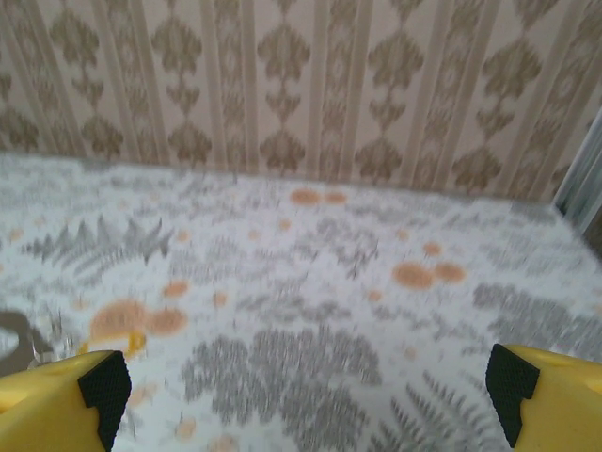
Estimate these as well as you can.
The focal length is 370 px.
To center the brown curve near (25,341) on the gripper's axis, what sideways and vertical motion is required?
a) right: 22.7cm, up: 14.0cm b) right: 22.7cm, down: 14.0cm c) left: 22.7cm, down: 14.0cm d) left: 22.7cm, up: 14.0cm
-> c
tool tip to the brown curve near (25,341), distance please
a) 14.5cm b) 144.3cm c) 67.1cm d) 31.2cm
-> d
